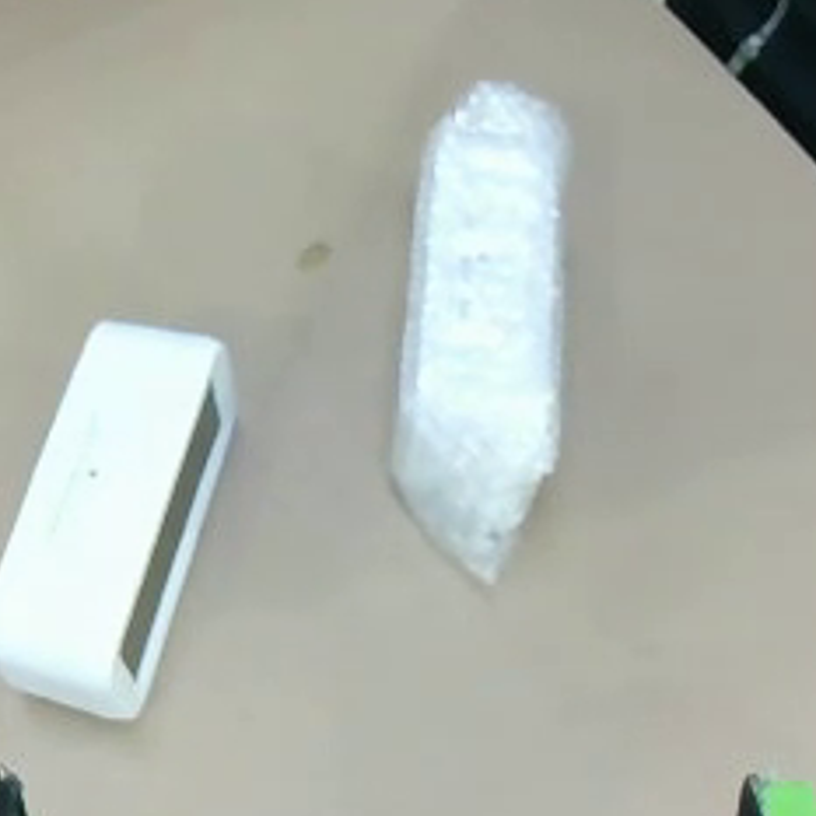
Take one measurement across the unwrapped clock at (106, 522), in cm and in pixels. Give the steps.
Real size ~ 13.8 cm
Endpoints: (49, 703), (169, 329)
Size in the image = sqrt((169 - 49)**2 + (703 - 329)**2) = 393 px
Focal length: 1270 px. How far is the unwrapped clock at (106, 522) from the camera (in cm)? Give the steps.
Distance from the camera = focal length * real size / size in the image = 1270 * 13.8 / 393 = 44.6 cm
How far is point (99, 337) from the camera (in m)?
0.453
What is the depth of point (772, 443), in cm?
51.5
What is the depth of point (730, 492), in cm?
50.4
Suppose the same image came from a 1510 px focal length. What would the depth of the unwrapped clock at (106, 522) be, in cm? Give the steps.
Distance from the camera = focal length * real size / size in the image = 1510 * 13.8 / 393 = 53.0 cm
